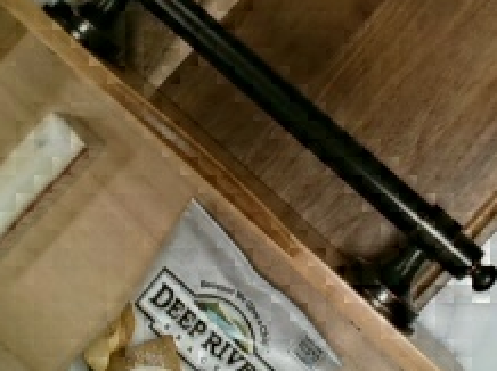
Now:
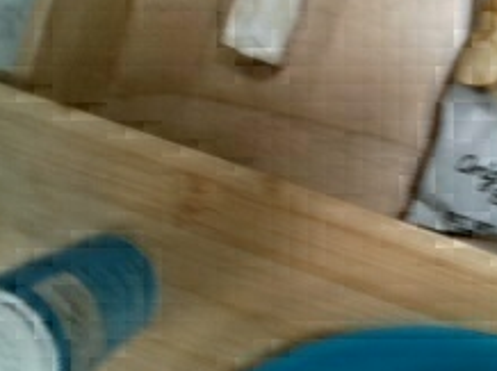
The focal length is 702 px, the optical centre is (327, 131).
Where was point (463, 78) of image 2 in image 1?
[87, 356]
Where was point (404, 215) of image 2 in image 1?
out of view
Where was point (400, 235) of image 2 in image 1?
out of view
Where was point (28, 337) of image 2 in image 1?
out of view
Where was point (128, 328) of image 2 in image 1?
out of view
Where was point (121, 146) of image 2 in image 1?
out of view
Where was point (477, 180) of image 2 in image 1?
out of view
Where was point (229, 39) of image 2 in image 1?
out of view
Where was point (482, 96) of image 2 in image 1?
out of view
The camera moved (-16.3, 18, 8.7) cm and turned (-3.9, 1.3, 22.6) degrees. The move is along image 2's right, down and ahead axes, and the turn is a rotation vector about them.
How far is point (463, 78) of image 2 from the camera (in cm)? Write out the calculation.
In image 1: (87, 356)
Lens distortion: small
Corrected for the turn = (87, 356) rotated by (3.9, -1.3, -22.6) degrees = (170, 383)
Disparity in y = 383 - 78 = 305 px
Pixels from centre = 383 - 131 = 252 px
Depth = (focal length * move down - pixels from centre * move ahead) / disparity = (702 * 18 - 252 * 8.7) / 305 = (12636 - 2192.4) / 305 = 10443.6 / 305 = 34.2 cm
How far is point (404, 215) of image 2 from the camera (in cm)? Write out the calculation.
In image 1: out of view, so can't triangulate
Depth: about 36.6 cm
